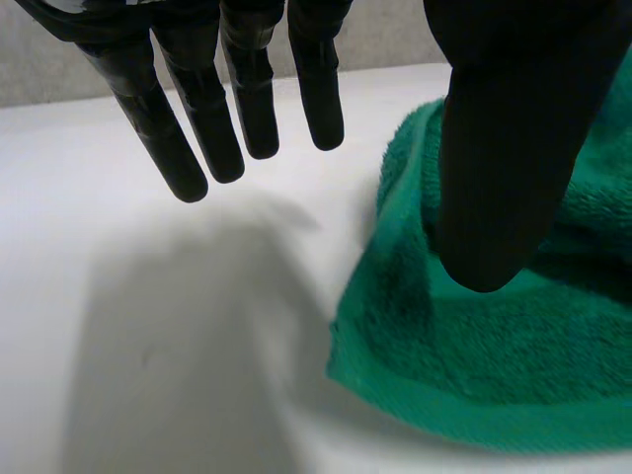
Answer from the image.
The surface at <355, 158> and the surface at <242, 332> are 185 millimetres apart.
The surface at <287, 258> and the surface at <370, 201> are 76 millimetres apart.
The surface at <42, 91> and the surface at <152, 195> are 385 millimetres apart.
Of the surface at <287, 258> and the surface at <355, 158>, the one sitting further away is the surface at <355, 158>.
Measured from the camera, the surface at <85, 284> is 176 millimetres away.
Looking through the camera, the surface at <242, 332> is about 158 millimetres away.
